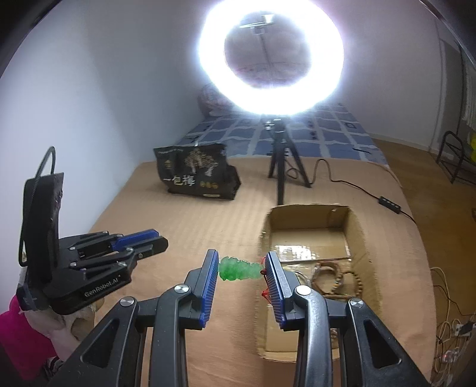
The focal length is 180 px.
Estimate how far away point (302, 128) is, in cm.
79.6
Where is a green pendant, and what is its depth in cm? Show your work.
Position in the image: (238, 268)
Edge pixels: (240, 280), (241, 259)
Apparent span = √((241 - 240)² + (280 - 259)²) = 21 px
Real span ≈ 1.4 cm
Depth = focal length · real span / apparent span = 180 · 1.4 / 21 = 12.0 cm
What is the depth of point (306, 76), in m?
0.240
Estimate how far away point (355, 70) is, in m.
0.947
